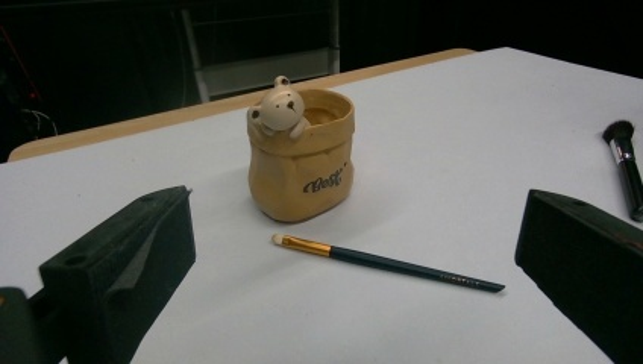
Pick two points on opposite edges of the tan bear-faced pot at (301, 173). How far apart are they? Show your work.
True size ≈ 7.1 cm
Opposite edges: (252, 156), (349, 156)
Apparent size = 349 - 252 = 97 px
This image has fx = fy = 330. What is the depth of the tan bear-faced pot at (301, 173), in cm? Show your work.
Depth = focal length × true size / apparent size = 330 × 7.1 / 97 = 24.2 cm
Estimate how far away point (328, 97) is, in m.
0.263
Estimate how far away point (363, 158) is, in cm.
32.4
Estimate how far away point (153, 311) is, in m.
0.070
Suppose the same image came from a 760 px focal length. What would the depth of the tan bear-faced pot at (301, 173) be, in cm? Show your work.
Depth = focal length × true size / apparent size = 760 × 7.1 / 97 = 55.6 cm
